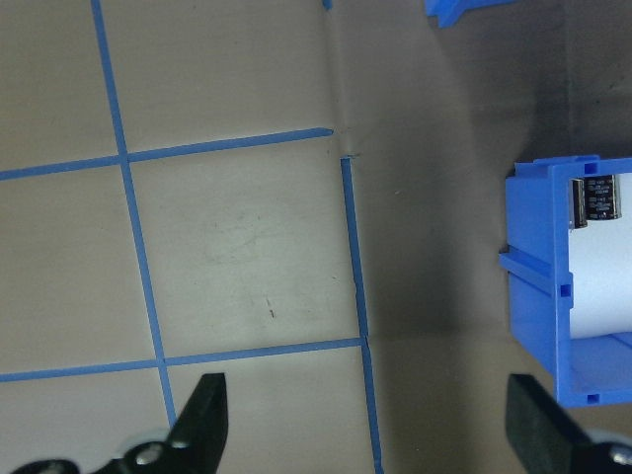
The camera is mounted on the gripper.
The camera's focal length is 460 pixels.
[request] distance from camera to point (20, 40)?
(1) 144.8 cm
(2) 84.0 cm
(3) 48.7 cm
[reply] (3)
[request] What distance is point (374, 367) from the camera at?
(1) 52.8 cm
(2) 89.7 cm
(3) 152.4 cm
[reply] (1)
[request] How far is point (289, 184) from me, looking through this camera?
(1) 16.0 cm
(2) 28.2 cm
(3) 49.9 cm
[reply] (3)
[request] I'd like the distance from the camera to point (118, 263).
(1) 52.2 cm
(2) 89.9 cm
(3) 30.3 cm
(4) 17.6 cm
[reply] (1)
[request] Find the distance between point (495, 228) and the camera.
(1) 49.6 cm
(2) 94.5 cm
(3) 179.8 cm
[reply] (1)
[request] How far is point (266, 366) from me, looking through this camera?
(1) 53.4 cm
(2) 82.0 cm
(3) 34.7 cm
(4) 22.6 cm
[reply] (1)
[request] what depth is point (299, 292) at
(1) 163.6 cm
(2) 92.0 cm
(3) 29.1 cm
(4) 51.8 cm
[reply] (4)
